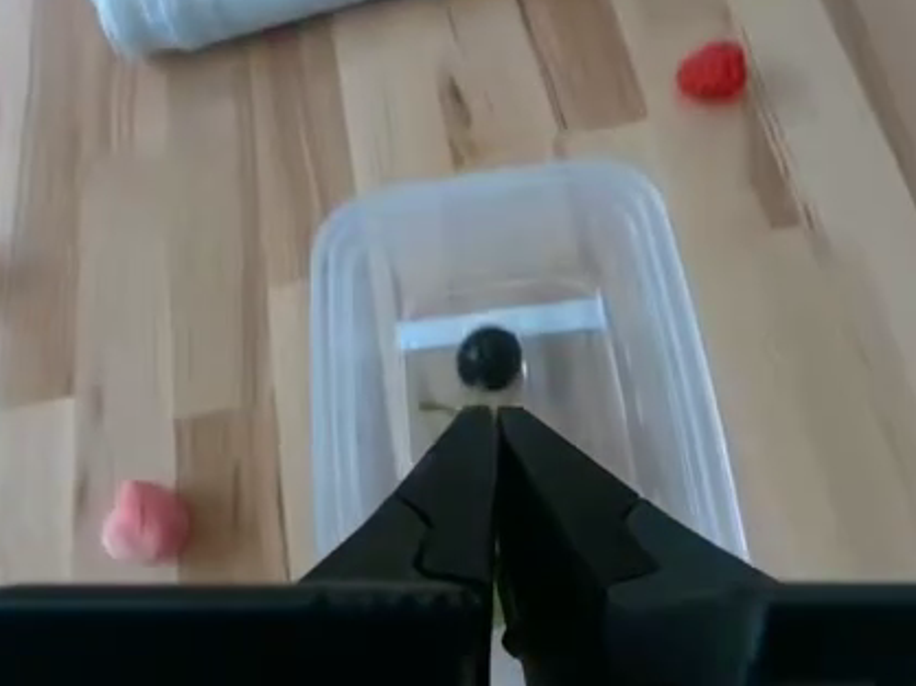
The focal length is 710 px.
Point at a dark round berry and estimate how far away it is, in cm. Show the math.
Position in the image: (491, 353)
Edges: (459, 358), (522, 358)
Size in pixels = 522 - 459 = 63 px
Real size ≈ 2.4 cm
Distance from the camera = focal length · real size / size in pixels = 710 · 2.4 / 63 = 27.0 cm
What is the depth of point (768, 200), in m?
0.288
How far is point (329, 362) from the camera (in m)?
0.236
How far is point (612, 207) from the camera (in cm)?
24.9
